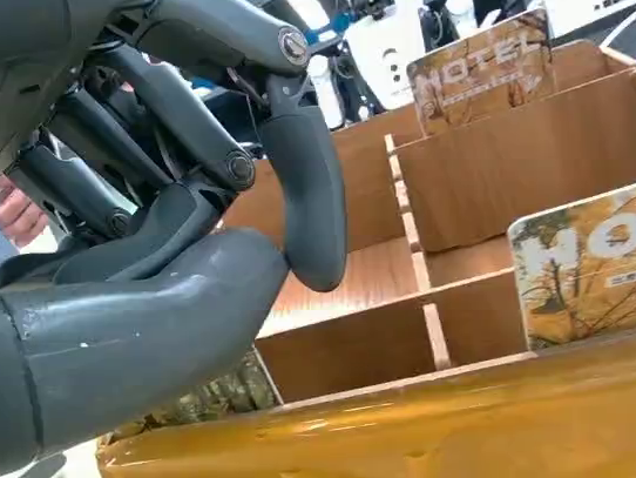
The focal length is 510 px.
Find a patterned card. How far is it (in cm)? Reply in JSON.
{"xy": [486, 73], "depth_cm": 20.0}
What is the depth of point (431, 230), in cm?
22.3
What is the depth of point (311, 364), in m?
0.151
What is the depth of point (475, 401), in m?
0.111
